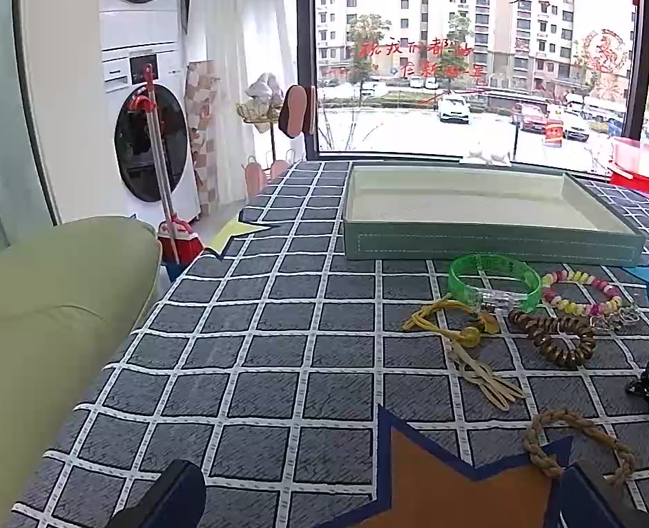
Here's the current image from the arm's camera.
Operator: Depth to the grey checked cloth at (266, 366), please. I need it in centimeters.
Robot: 25.0
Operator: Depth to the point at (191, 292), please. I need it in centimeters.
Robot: 33.9
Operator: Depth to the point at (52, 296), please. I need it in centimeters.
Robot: 52.9
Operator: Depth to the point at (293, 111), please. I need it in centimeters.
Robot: 182.2
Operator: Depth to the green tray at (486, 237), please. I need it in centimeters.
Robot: 34.0
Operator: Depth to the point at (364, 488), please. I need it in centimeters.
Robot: 16.9
